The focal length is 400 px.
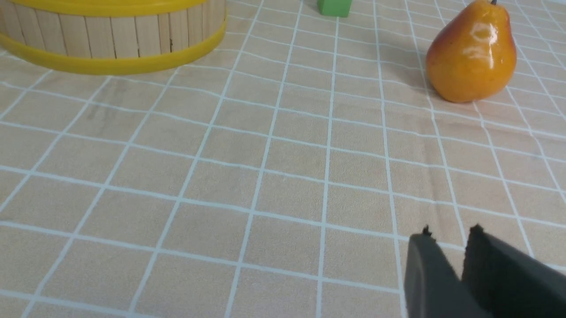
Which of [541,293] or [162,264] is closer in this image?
[541,293]

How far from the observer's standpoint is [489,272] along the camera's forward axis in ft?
0.303

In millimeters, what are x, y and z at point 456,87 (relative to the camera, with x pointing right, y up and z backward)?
(155, 74, -377)

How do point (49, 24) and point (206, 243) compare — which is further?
point (49, 24)

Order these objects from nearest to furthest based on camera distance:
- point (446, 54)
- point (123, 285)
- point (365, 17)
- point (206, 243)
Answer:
point (123, 285) → point (206, 243) → point (446, 54) → point (365, 17)

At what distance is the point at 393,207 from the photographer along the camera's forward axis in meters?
0.285

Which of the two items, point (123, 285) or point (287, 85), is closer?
point (123, 285)

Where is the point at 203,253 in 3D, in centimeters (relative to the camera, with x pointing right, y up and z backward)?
(-5.2, -5.1, -23.7)

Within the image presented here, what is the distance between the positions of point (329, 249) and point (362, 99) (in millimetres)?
178

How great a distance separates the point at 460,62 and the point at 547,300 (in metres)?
0.325

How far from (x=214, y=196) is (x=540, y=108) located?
13.64 inches

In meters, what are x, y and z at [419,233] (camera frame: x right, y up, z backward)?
(0.086, -0.046, -0.271)

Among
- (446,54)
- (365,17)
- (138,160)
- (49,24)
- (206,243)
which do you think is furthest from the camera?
(365,17)

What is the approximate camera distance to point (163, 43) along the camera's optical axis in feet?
1.151

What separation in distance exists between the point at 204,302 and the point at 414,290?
15.5 centimetres

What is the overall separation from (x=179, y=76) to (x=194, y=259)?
193 millimetres

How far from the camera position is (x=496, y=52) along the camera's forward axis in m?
0.357

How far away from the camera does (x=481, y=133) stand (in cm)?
36.6

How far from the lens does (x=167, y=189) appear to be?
0.268 metres

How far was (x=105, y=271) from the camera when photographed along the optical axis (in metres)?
0.221

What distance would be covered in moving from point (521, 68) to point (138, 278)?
0.464m

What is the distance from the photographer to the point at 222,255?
0.782 ft

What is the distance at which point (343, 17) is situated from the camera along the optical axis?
502 millimetres
